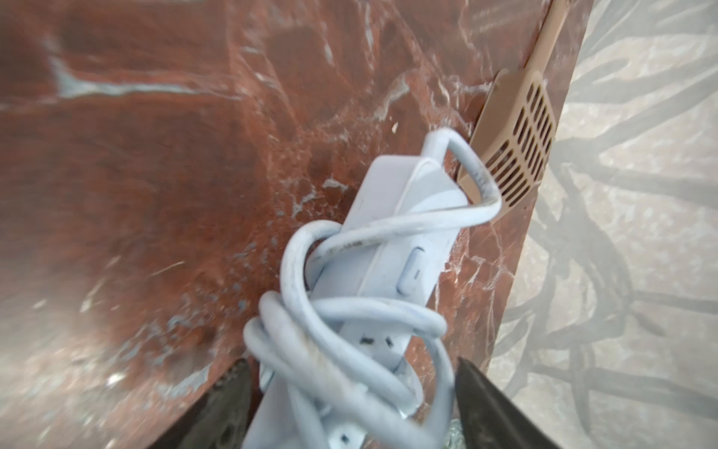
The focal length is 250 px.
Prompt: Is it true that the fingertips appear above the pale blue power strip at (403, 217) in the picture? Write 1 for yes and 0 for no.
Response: 0

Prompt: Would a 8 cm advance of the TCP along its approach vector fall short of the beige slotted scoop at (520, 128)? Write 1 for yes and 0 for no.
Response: 1

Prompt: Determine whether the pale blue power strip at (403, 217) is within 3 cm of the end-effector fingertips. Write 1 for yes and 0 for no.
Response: 0

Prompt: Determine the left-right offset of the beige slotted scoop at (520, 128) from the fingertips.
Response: right by 12.2 cm

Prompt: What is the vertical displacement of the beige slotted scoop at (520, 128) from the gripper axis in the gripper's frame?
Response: up by 6.5 cm

